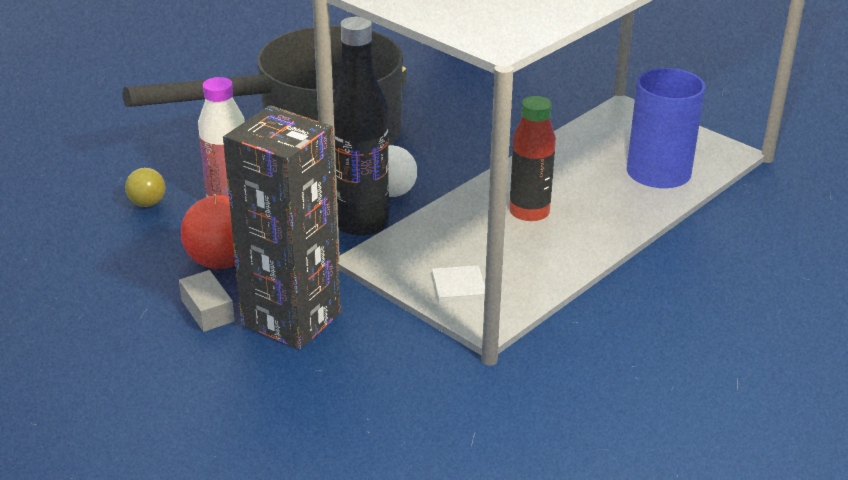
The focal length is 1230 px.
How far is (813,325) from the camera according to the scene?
3.883 ft

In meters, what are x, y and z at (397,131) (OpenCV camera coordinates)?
(-0.032, -0.129, 1.464)

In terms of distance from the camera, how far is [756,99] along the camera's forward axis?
1555mm

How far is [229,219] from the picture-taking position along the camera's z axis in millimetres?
1212

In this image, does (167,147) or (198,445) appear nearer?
(198,445)

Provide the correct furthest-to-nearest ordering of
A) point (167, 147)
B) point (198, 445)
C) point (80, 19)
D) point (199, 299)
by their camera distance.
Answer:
1. point (80, 19)
2. point (167, 147)
3. point (199, 299)
4. point (198, 445)

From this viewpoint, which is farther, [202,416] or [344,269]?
[344,269]

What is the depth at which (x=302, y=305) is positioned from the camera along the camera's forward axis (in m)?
1.125

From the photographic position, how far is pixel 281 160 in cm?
103.2

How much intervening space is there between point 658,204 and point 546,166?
0.149 m

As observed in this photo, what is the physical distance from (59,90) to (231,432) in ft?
2.250

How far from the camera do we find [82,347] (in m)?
1.149

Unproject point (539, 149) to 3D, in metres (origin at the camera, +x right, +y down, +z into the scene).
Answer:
(0.119, -0.093, 1.261)

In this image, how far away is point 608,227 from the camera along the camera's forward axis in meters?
1.304

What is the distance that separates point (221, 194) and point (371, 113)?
20.8cm

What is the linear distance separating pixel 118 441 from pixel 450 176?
1.701ft

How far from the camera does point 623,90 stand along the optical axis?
1.540 m
